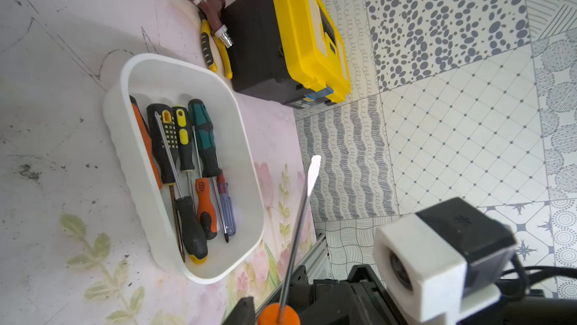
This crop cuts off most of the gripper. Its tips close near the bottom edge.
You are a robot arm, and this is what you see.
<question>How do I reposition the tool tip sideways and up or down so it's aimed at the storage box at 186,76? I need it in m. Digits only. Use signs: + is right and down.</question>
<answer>(-0.150, -0.081)</answer>
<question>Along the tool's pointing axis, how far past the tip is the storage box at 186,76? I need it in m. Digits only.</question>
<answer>0.247</answer>
